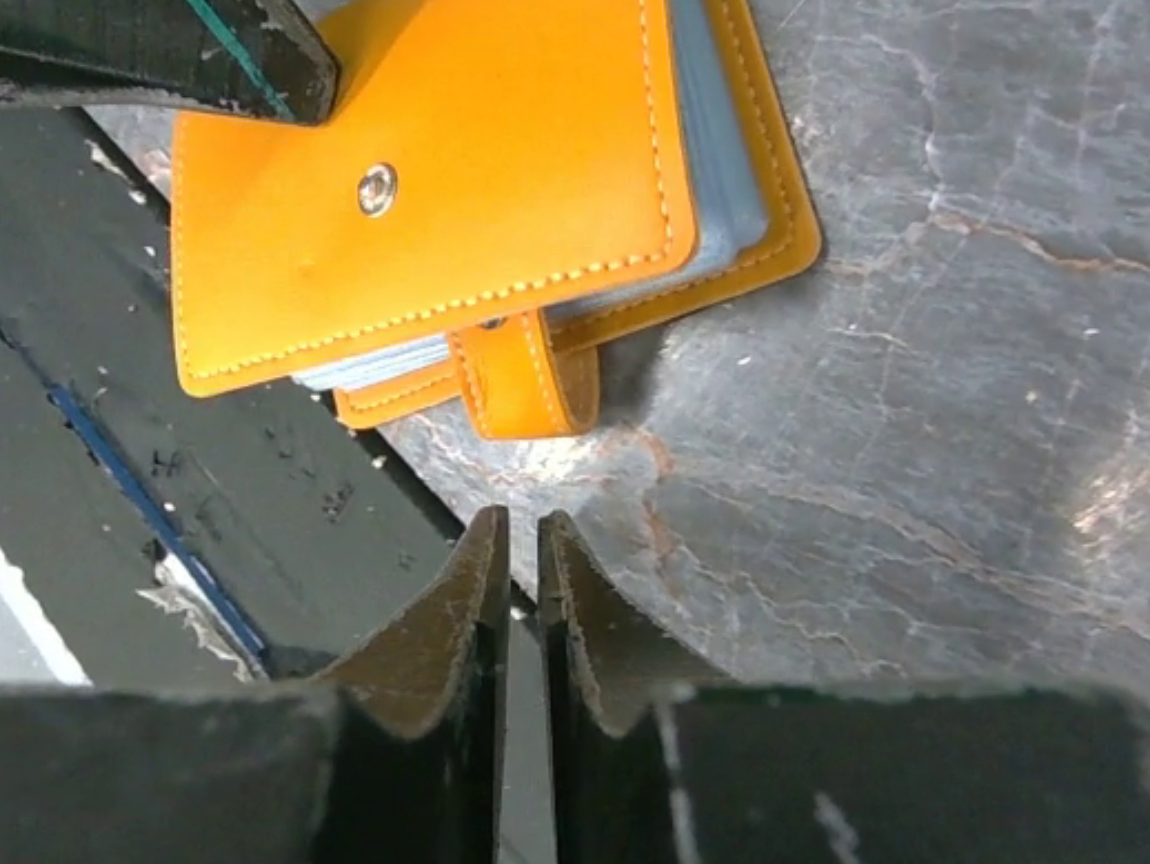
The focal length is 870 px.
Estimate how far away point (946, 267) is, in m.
0.133
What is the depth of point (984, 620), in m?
0.135
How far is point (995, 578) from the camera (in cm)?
13.4
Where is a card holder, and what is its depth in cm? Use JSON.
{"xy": [525, 89], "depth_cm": 12.7}
